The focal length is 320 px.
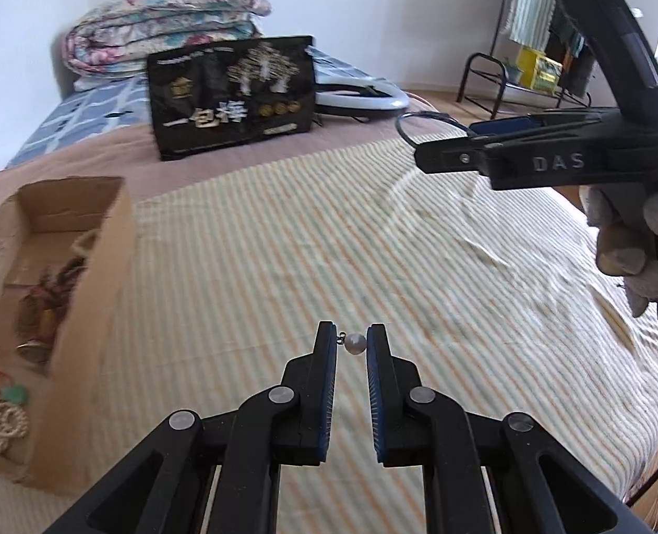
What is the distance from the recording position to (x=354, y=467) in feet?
0.534

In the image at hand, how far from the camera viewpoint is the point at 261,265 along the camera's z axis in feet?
0.868

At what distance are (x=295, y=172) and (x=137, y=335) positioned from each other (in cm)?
25.0

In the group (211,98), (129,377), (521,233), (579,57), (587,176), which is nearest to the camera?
(587,176)

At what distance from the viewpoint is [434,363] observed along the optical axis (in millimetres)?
214

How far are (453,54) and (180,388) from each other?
7.868 feet

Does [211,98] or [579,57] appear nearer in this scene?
[211,98]

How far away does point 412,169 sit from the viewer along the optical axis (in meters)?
0.390

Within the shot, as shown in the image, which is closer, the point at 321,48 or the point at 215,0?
the point at 215,0

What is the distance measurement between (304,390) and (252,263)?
0.634ft

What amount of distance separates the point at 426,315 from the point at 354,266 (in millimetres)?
73

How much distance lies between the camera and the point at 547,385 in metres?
0.199

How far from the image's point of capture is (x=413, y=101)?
2.049 feet

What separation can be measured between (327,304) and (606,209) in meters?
0.202

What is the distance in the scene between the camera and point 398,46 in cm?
160.3

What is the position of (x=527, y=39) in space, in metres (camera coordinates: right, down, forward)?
(1.246, -1.438, 1.363)

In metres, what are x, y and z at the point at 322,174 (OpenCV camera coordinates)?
(-0.009, -0.107, 0.366)

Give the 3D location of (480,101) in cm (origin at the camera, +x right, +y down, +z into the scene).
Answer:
(104.0, -113.8, 183.2)

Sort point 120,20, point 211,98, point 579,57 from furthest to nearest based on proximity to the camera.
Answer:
point 579,57 → point 120,20 → point 211,98

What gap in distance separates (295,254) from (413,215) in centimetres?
13.5

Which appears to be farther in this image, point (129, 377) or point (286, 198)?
point (286, 198)

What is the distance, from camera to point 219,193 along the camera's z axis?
0.329 m

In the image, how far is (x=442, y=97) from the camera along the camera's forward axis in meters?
1.817
